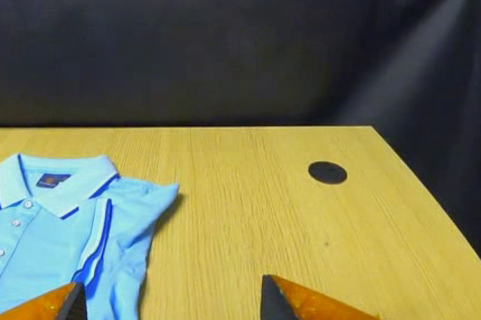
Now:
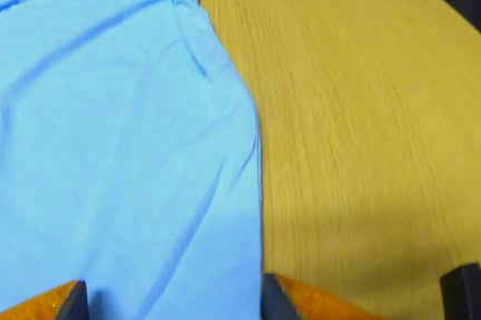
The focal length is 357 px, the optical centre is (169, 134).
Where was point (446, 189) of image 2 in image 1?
out of view
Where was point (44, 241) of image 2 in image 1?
out of view
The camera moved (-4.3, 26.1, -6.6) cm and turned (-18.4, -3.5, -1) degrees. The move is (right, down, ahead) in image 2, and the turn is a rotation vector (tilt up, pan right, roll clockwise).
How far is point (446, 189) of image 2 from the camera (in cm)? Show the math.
Match in image 1: out of view, so can't triangulate
Depth ≈ 17.7 cm
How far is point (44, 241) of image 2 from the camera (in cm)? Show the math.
Match in image 1: out of view, so can't triangulate
Depth ≈ 17.6 cm
